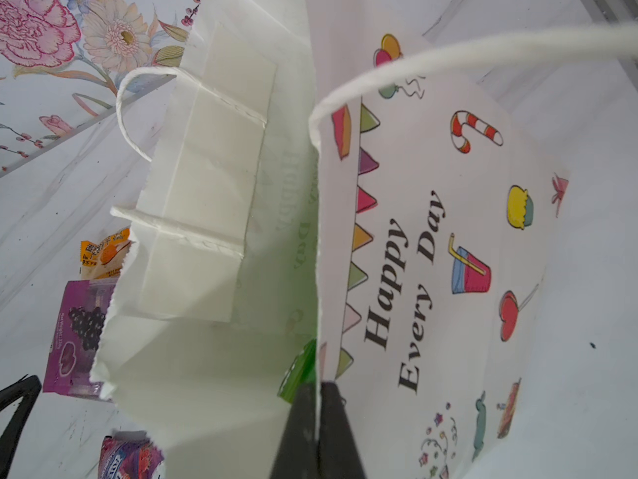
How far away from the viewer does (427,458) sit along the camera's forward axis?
151 millimetres

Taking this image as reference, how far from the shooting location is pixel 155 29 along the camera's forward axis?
0.526 meters

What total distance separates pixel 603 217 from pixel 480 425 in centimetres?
22.1

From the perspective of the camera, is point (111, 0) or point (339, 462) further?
point (111, 0)

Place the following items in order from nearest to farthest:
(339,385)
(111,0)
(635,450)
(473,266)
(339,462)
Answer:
1. (339,462)
2. (339,385)
3. (473,266)
4. (635,450)
5. (111,0)

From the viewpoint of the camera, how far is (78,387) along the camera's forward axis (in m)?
0.402

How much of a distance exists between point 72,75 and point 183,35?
8.81 inches

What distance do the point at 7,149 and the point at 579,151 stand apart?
1021mm

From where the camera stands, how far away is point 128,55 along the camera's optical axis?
0.557m

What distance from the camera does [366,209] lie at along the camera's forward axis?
12.3 cm

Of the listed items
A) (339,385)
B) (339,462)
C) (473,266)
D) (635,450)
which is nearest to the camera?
(339,462)

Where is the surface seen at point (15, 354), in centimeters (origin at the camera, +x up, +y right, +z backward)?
(-18.2, -51.8, -56.8)

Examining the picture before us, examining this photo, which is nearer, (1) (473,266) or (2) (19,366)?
(1) (473,266)

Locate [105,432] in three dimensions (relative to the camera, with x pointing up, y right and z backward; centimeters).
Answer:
(-24.1, -28.8, -45.9)

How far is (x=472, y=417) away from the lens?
18.3 cm

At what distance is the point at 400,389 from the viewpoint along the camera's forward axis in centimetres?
13.5

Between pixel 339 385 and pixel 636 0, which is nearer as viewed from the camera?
pixel 339 385

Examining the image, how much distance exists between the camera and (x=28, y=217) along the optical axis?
2.116 feet

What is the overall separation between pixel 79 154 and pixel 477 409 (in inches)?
29.24

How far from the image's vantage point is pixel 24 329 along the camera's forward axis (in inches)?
22.54

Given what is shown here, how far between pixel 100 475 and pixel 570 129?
63.0 centimetres

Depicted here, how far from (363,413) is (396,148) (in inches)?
3.79

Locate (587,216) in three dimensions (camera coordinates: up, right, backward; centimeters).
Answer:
(2.0, 23.8, -29.6)
